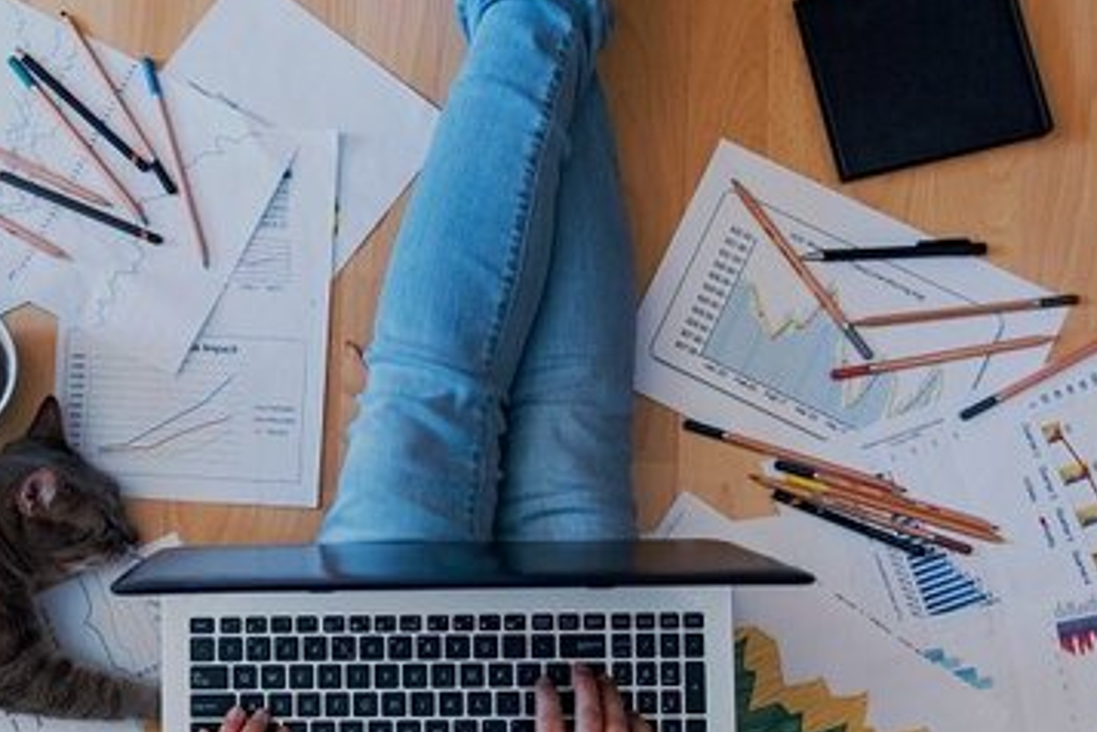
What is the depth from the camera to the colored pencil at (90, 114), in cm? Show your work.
Edge pixels: (16, 51), (151, 171)
Real span parallel to the image plane ~ 16.0 cm
Span in pixels = sqrt((151 - 16)**2 + (171 - 51)**2) = 181 px
Focal length ~ 1480 px
Depth = focal length * real span / span in pixels = 1480 * 16.0 / 181 = 130.8 cm
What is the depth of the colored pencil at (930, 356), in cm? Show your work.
Edge pixels: (829, 376), (1053, 341)
Real span parallel to the image plane ~ 19.6 cm
Span in pixels = sqrt((1053 - 829)**2 + (376 - 341)**2) = 227 px
Depth = focal length * real span / span in pixels = 1480 * 19.6 / 227 = 127.8 cm
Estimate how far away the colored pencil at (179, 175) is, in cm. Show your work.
Edge pixels: (144, 56), (205, 269)
Real span parallel to the image plane ~ 19.5 cm
Span in pixels = sqrt((205 - 144)**2 + (269 - 56)**2) = 222 px
Depth = focal length * real span / span in pixels = 1480 * 19.5 / 222 = 130.0 cm
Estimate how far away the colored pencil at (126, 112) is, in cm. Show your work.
Edge pixels: (68, 13), (169, 192)
Real span parallel to the image plane ~ 18.2 cm
Span in pixels = sqrt((169 - 68)**2 + (192 - 13)**2) = 206 px
Depth = focal length * real span / span in pixels = 1480 * 18.2 / 206 = 130.8 cm
